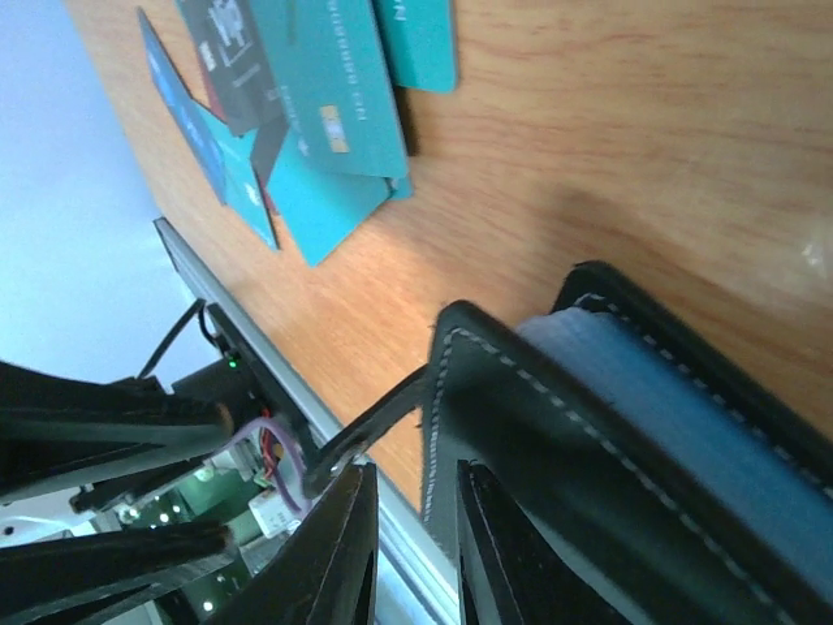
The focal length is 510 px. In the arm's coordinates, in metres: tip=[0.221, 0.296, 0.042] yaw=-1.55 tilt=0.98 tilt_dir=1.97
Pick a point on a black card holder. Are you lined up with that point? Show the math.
Black card holder: pixel (669, 556)
Where the gripper would land if lowered vertically: (453, 465)
Offset right in the image ~ 0.036 m
Offset up in the image ~ 0.028 m, after correcting for the viewing angle (in raw pixels, the point is below the landing spot)
Image right, in the arm's axes = (cos(yaw), sin(yaw)) = (cos(-1.55), sin(-1.55)) = (0.021, -1.000)
Image up, in the arm's axes = (-sin(yaw), cos(yaw)) = (1.000, 0.021)
Move = offset right * image right + offset up * image up = 0.036 * (0.021, -1.000) + 0.028 * (1.000, 0.021) = (0.029, -0.035) m
Target = tip + move = (0.221, 0.296) + (0.029, -0.035) = (0.250, 0.261) m
Length of the move = sqrt(0.029**2 + (-0.035)**2) = 0.045 m
Lined up (within 0.02 m)? 0.045 >= 0.02, so no
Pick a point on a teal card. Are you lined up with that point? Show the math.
Teal card: pixel (414, 26)
Where the gripper would land if lowered vertically: (453, 465)
Offset right in the image ~ -0.041 m
Offset up in the image ~ 0.066 m
Image right, in the arm's axes = (cos(yaw), sin(yaw)) = (cos(-1.55), sin(-1.55)) = (0.021, -1.000)
Image up, in the arm's axes = (-sin(yaw), cos(yaw)) = (1.000, 0.021)
Move = offset right * image right + offset up * image up = -0.041 * (0.021, -1.000) + 0.066 * (1.000, 0.021) = (0.065, 0.042) m
Target = tip + move = (0.221, 0.296) + (0.065, 0.042) = (0.286, 0.338) m
Length of the move = sqrt(0.065**2 + 0.042**2) = 0.077 m
Lined up (within 0.02 m)? 0.077 >= 0.02, so no
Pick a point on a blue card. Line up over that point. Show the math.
Blue card: pixel (175, 94)
Where the gripper would land if lowered vertically: (453, 465)
Offset right in the image ~ -0.240 m
Offset up in the image ~ -0.005 m, after correcting for the viewing angle (in raw pixels, the point is above the landing spot)
Image right, in the arm's axes = (cos(yaw), sin(yaw)) = (cos(-1.55), sin(-1.55)) = (0.021, -1.000)
Image up, in the arm's axes = (-sin(yaw), cos(yaw)) = (1.000, 0.021)
Move = offset right * image right + offset up * image up = -0.240 * (0.021, -1.000) + (-0.005) * (1.000, 0.021) = (-0.010, 0.240) m
Target = tip + move = (0.221, 0.296) + (-0.010, 0.240) = (0.211, 0.536) m
Length of the move = sqrt((-0.010)**2 + 0.240**2) = 0.240 m
Already lined up (within 0.02 m)? 0.240 >= 0.02, so no
